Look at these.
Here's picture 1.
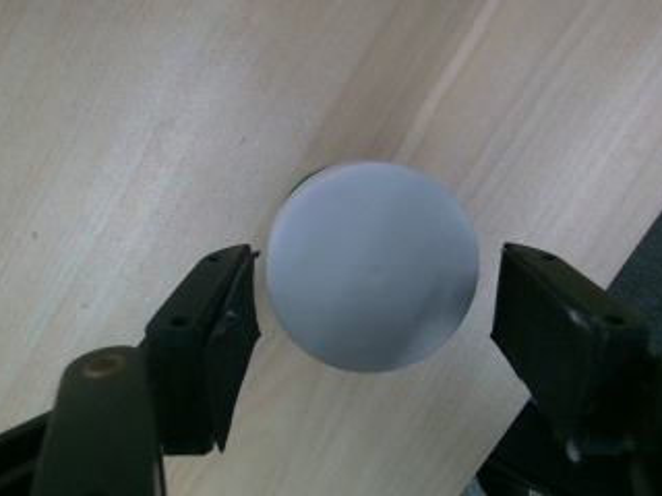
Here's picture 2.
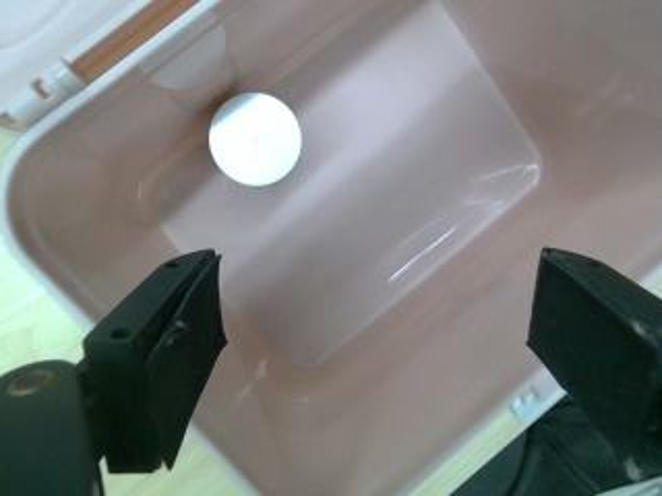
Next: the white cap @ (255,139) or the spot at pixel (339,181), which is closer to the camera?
white cap @ (255,139)
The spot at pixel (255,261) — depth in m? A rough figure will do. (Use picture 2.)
0.26
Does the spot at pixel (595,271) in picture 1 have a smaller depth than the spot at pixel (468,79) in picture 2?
Yes
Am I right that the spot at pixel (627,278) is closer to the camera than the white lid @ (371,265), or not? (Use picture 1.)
No
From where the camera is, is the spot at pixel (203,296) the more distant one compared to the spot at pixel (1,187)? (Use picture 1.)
No
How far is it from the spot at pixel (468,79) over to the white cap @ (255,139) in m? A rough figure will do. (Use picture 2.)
0.14
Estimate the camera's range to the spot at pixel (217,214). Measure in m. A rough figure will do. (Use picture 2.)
0.25
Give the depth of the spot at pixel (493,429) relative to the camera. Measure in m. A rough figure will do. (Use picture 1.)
0.16
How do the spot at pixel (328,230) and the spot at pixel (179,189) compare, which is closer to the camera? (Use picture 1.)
spot at pixel (328,230)
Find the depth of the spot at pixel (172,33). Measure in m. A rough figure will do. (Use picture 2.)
0.12
